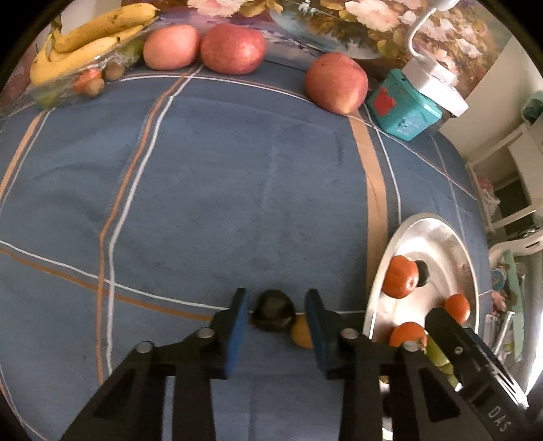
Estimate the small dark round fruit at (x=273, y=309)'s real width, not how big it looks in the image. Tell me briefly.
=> 2.6 centimetres wide.
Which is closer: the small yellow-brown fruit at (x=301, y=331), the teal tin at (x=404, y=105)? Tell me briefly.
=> Going with the small yellow-brown fruit.
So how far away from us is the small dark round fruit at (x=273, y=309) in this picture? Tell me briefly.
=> 11.9 centimetres, roughly.
